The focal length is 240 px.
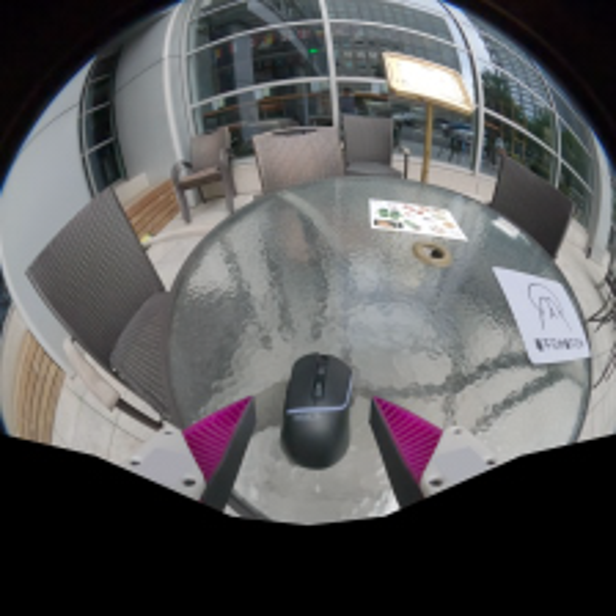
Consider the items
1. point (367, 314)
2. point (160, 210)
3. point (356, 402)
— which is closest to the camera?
point (356, 402)

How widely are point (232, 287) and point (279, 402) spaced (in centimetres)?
20.4

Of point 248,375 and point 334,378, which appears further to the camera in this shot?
point 248,375

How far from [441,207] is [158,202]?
9.615ft

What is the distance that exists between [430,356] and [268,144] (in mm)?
1279

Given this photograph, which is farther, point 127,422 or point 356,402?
point 127,422

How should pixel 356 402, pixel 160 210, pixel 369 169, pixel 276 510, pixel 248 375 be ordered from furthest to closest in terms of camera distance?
pixel 160 210
pixel 369 169
pixel 248 375
pixel 356 402
pixel 276 510

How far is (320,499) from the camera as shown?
16.2cm

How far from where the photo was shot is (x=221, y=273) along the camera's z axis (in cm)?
38.9

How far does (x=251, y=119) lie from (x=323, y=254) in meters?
3.039

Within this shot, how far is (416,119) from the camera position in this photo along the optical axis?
199.6cm

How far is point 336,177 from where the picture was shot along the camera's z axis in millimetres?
672

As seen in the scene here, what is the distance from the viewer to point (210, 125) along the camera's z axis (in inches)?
92.24

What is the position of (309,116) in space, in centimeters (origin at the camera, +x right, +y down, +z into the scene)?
(0.9, -224.9, 217.1)

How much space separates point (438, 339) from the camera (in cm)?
26.7

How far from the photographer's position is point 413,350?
0.262 meters

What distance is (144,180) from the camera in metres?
2.306

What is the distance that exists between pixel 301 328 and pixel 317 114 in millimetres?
2923

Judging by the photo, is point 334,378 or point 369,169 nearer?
point 334,378

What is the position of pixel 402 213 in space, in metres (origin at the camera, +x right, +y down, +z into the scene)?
(0.216, -0.215, 0.492)

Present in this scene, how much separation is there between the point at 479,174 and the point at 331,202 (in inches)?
117.39

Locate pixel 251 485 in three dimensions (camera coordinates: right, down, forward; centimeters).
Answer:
(-5.3, 16.6, 17.3)

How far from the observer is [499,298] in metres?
0.300
